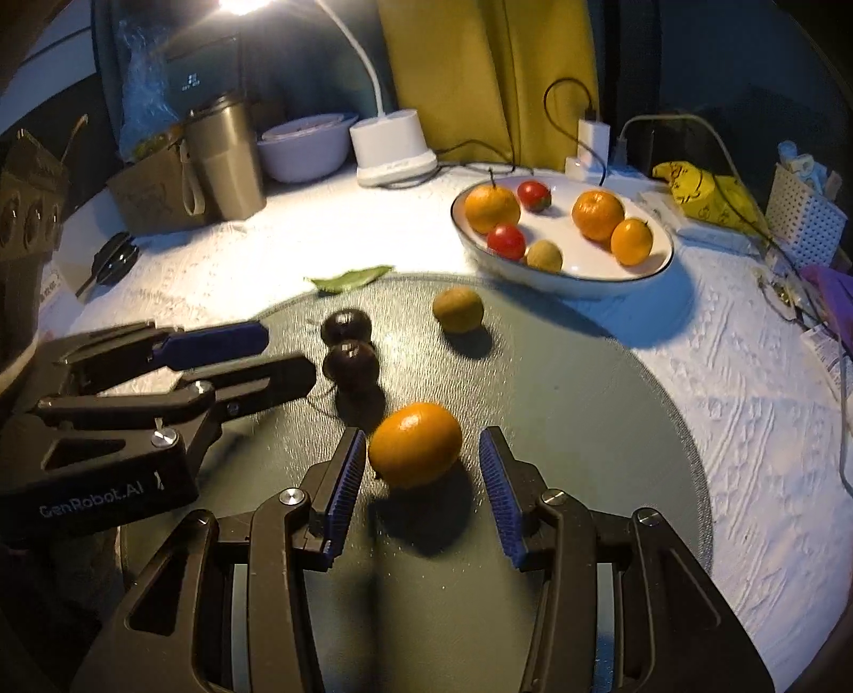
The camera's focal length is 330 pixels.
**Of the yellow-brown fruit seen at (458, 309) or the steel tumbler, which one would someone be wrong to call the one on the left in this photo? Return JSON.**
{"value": "the yellow-brown fruit"}

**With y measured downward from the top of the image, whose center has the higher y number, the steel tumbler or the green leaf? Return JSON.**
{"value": "the green leaf"}

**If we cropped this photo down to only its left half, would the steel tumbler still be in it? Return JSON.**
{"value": "yes"}

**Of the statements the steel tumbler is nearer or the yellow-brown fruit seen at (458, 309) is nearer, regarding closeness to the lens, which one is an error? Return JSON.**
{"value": "the steel tumbler is nearer"}

